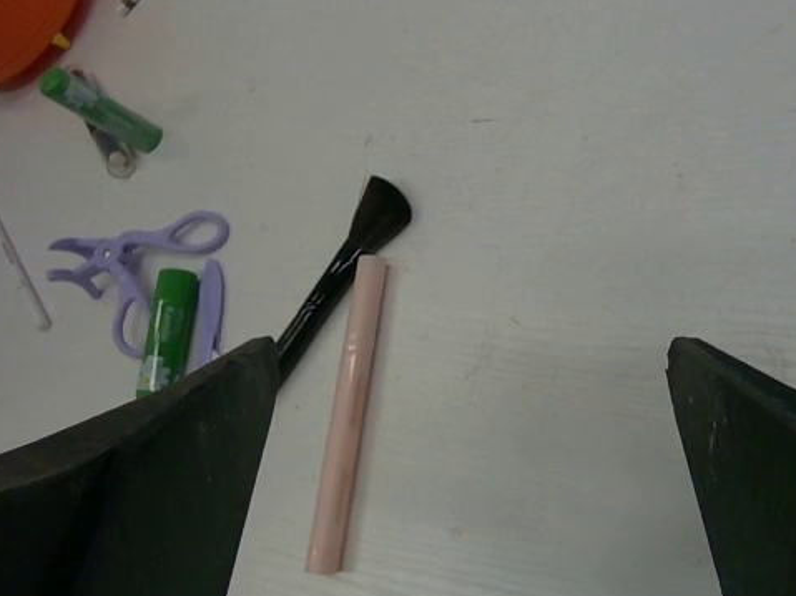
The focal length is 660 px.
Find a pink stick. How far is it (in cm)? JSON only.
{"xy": [348, 412], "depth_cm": 26.5}
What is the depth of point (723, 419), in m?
0.12
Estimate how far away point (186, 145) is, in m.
0.39
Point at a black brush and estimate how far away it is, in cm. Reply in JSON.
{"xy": [343, 271], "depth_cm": 29.6}
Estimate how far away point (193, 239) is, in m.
0.35
